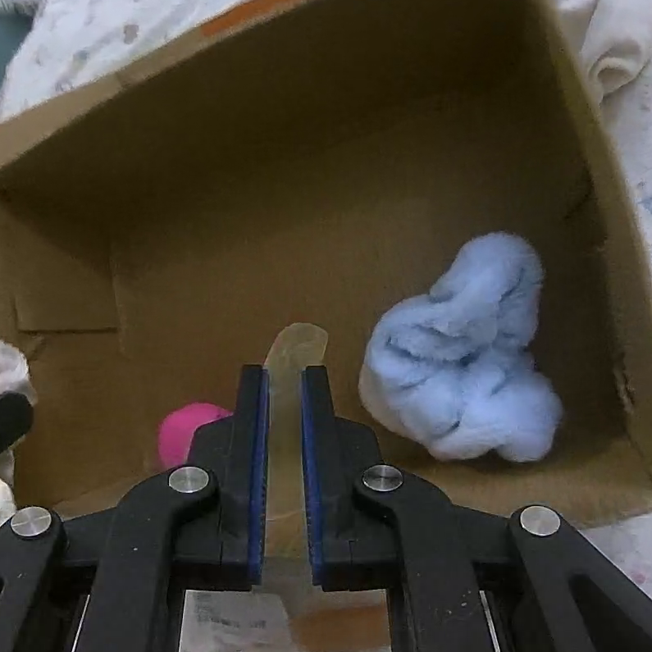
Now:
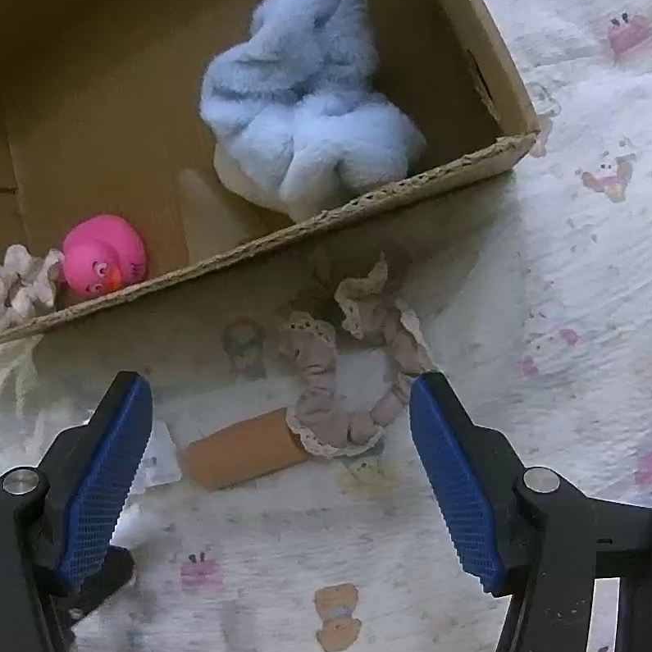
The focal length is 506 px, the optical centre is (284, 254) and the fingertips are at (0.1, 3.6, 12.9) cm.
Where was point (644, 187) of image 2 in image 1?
out of view
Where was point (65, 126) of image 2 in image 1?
[182, 284]
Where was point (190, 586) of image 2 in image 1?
out of view
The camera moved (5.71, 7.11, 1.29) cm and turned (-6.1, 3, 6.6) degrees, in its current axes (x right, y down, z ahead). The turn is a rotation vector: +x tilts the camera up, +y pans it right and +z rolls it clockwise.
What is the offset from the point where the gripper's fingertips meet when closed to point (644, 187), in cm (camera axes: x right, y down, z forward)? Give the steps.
Match in image 1: out of view, so can't triangulate
Depth ≈ 14.2 cm
Right of the camera ≈ 12.5 cm
Down from the camera ≈ -2.3 cm
Offset = (right, down, depth) − fingertips = (12.5, -2.3, 14.2) − (0.1, 3.6, 12.9) = (12.4, -5.9, 1.3) cm
If I closed now, would that point be between the fingertips? no
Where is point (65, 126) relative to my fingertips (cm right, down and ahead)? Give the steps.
Match in image 1: (182, 284)
Lens distortion: too large to triangulate
Depth ≈ 28.0 cm
Right of the camera ≈ -13.3 cm
Down from the camera ≈ -7.8 cm
Offset = (right, down, depth) − fingertips = (-13.3, -7.8, 28.0) − (0.1, 3.6, 12.9) = (-13.4, -11.4, 15.1) cm
If I closed now, would that point be between the fingertips? no
